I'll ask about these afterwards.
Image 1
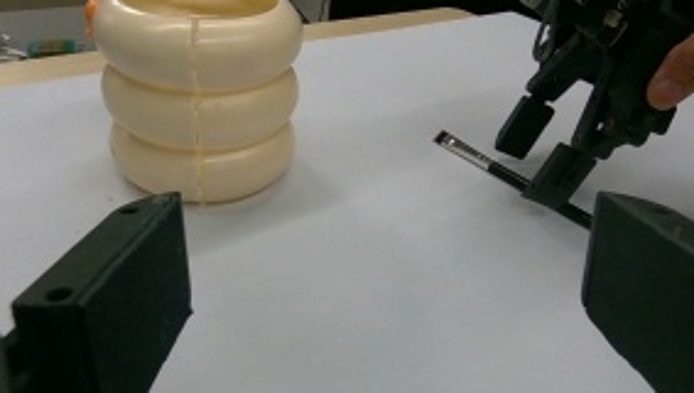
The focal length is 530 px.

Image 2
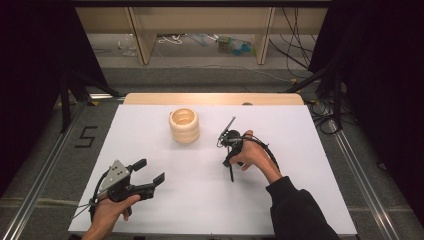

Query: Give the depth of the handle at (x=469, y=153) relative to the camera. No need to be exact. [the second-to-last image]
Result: Approx. 15 inches.
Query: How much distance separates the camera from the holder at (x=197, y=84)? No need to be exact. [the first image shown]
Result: Approx. 10 inches.
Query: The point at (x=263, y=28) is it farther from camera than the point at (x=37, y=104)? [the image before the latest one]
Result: No.
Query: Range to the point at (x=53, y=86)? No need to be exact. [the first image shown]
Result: Approx. 15 inches.
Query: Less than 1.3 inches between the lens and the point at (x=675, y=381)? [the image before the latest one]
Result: No.
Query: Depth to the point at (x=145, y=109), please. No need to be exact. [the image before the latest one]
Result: Approx. 10 inches.
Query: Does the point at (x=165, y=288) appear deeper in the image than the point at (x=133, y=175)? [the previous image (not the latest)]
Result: No.
